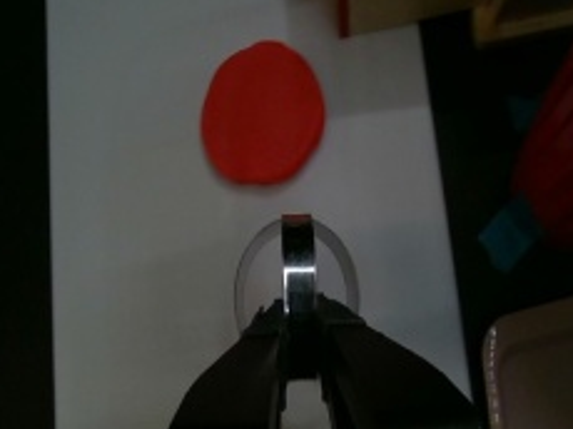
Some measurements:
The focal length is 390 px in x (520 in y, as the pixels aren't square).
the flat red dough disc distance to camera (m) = 0.250
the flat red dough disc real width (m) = 0.080
